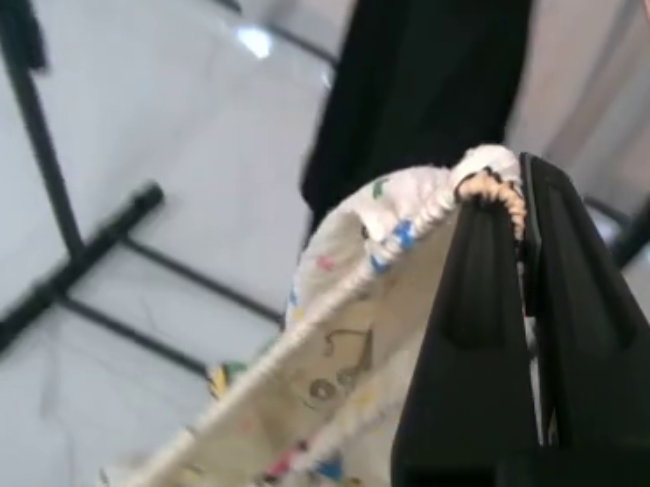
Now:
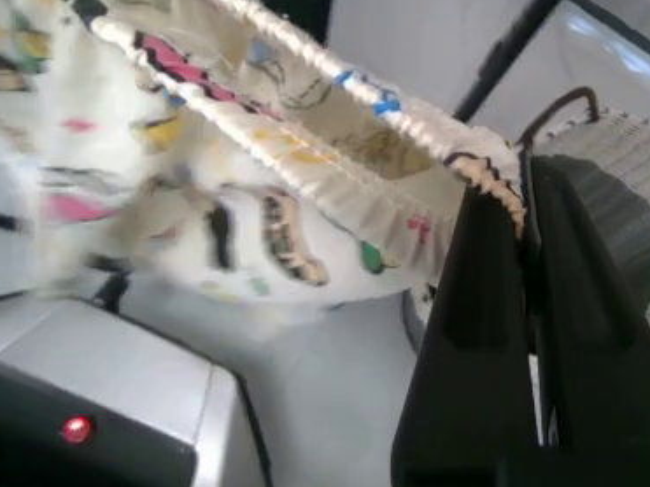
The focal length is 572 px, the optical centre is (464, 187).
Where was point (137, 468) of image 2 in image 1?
out of view
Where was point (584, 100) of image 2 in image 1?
out of view
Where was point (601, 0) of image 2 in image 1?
[619, 206]
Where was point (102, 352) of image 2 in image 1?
out of view
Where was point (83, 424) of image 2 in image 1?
out of view
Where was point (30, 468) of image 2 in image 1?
out of view
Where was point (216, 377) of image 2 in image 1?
out of view
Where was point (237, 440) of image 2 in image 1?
out of view
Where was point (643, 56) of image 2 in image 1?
out of view
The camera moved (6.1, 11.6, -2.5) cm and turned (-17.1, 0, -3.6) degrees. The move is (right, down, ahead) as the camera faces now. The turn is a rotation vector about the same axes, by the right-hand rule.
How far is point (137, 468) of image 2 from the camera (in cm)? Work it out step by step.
Same point in image 1: out of view, so can't triangulate
Estimated depth ≈ 61.5 cm
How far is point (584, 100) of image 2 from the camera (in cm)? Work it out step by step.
Same point in image 1: out of view, so can't triangulate
Estimated depth ≈ 74.4 cm
